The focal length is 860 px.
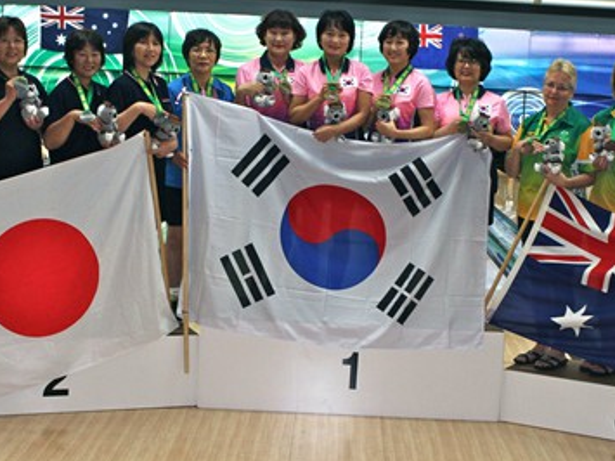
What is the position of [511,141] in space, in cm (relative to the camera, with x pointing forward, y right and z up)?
(424, 102, 44)

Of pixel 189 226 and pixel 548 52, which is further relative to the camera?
pixel 548 52

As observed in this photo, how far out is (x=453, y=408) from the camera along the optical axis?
4329mm

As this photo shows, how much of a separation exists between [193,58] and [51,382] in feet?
5.76

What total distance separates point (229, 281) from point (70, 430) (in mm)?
1005

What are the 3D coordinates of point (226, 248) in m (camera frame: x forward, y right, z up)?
(4.20, -0.39, -0.09)

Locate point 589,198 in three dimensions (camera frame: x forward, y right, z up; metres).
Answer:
(4.61, 1.53, 0.17)

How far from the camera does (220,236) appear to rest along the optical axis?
4.19 m

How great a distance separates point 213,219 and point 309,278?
1.77 ft

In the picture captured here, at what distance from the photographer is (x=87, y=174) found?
404 centimetres

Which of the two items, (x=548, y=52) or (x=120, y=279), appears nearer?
(x=120, y=279)

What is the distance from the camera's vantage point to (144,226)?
415cm

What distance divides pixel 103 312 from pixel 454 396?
1.77 metres

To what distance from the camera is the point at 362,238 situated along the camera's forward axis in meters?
4.16

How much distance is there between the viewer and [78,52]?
4321mm

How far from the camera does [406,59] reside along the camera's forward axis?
4390 mm

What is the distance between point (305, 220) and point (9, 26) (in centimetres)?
168

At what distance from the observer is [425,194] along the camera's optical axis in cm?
414

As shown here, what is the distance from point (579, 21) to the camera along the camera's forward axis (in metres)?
11.2

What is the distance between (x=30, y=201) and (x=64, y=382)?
0.93m
